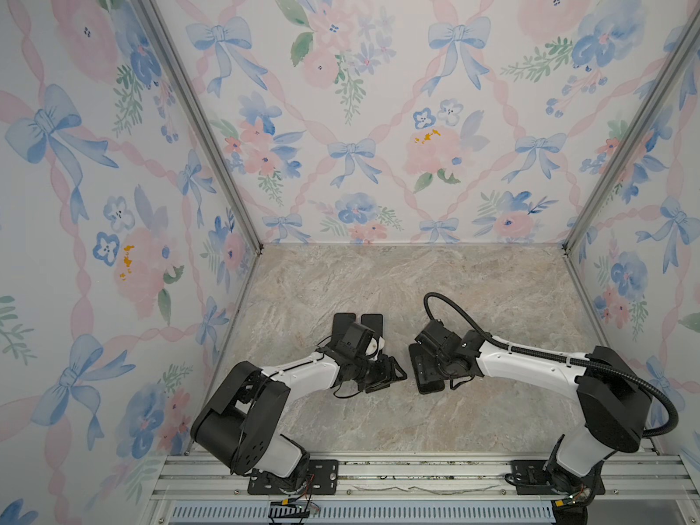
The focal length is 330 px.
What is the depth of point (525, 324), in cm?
102.3
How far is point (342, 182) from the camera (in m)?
1.066
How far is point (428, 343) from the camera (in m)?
0.698
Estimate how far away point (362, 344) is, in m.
0.747
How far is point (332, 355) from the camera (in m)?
0.667
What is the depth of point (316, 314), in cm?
104.7
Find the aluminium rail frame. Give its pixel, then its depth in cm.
(370, 488), 74.5 cm
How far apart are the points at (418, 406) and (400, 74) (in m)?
0.858
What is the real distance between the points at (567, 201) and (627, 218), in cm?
19.6
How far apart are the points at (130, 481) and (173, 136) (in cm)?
78.0
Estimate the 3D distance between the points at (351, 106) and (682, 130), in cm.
82.8
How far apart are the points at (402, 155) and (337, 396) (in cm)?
71.1
